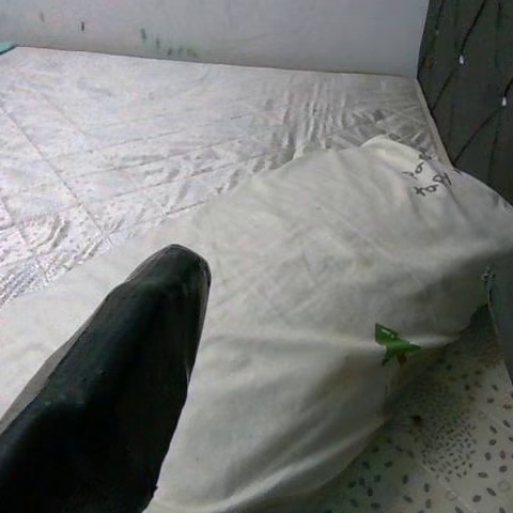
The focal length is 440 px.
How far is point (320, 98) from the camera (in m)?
1.143
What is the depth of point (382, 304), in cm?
39.1
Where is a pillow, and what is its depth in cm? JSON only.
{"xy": [348, 257], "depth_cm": 40.8}
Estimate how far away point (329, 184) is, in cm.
50.9
